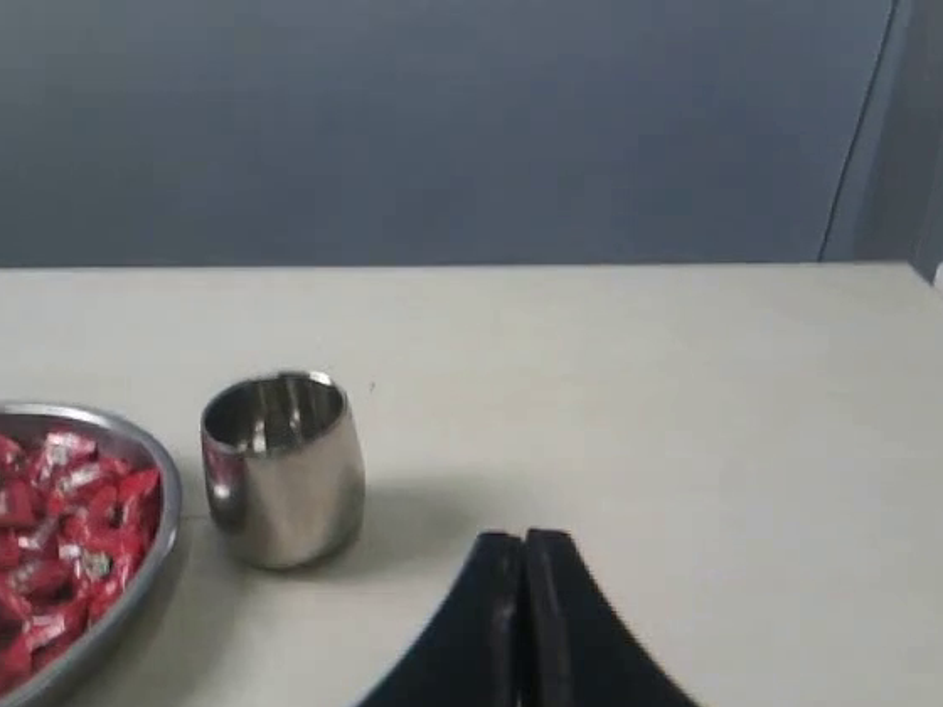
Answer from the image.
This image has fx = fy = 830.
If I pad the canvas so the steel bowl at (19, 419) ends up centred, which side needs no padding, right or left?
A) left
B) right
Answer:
B
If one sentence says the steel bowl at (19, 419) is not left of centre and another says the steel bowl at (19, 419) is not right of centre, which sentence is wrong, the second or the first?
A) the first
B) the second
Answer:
A
